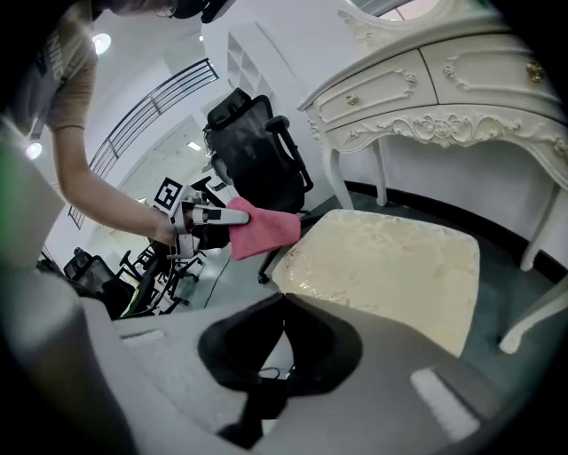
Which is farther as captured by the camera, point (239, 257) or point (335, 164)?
point (335, 164)

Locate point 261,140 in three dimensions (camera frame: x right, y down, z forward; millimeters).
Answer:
(-165, -583, 809)

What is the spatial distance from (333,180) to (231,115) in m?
0.869

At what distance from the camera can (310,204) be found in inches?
51.55

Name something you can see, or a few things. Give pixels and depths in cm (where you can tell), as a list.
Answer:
- black office chair (256,147): 83.3 cm
- cloth (265,227): 26.9 cm
- white carved dressing table (444,90)
- seat (390,267): 16.2 cm

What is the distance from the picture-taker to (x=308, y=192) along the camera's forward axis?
1252 millimetres

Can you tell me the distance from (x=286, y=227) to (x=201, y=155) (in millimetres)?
5234

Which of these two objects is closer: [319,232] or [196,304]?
[319,232]

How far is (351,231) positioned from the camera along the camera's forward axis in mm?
257

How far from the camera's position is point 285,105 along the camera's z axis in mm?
883

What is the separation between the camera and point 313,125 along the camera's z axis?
1.587 ft

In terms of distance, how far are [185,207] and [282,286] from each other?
0.236 meters

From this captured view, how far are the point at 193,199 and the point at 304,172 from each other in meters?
0.569

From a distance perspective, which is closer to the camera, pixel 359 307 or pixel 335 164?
pixel 359 307

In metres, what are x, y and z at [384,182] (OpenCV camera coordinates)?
(0.645, -0.287, 0.730)

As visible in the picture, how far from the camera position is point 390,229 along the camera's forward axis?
20.8 cm

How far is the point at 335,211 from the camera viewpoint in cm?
34.4

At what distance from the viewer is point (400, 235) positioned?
0.617ft
